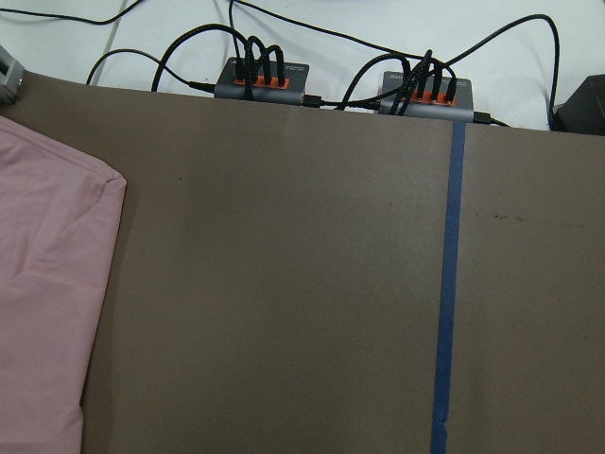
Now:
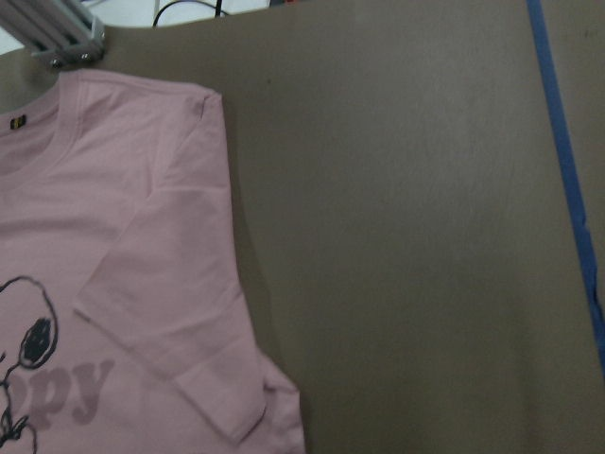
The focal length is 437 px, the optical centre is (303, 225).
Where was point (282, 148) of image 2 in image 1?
[172, 257]
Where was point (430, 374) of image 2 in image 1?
out of view
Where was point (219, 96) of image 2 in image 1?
[123, 182]
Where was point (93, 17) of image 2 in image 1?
[12, 60]
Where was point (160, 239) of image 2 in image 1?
[15, 327]
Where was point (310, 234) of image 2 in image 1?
[175, 361]
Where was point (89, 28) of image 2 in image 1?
[4, 72]
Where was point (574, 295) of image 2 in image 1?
out of view
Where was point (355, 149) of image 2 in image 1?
[246, 279]
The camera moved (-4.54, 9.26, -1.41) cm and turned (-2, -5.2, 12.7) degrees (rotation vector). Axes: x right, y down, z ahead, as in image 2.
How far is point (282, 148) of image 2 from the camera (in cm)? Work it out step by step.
In image 1: (172, 257)
Lens distortion: small
With the camera's turn undone = (172, 257) rotated by (2, 5.2, -12.7) degrees = (222, 264)
Shift in y = 264 − 148 = 116 px
Pixels from centre = 264 − 225 = 39 px
Depth = (focal length × move down − pixels from centre × move ahead) ÷ shift = (437 × 9.26 − 39 × (-1.41)) ÷ 116 = (4046.62 − (-54.99)) ÷ 116 = 4101.61 ÷ 116 = 35.4 cm
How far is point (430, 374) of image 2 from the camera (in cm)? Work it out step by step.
In image 1: out of view, so can't triangulate
Estimated depth ≈ 28.8 cm
